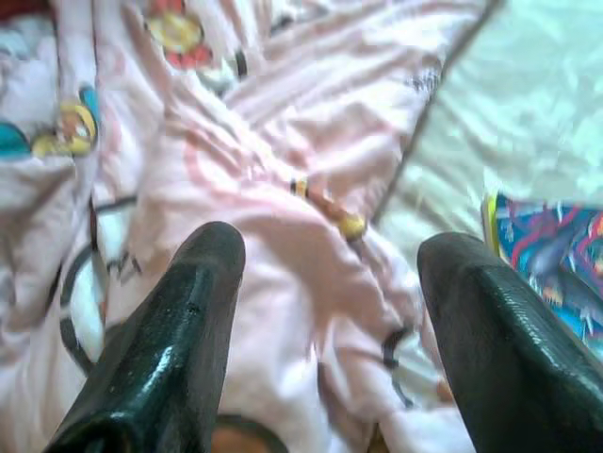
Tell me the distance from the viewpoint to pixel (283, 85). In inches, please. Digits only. 16.2
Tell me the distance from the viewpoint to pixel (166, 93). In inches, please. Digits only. 15.5
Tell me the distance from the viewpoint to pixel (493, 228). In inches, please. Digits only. 14.2
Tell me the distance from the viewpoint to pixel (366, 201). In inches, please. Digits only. 14.0
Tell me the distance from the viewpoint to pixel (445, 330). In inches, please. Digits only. 3.5
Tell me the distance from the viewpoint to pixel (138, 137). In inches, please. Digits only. 14.4
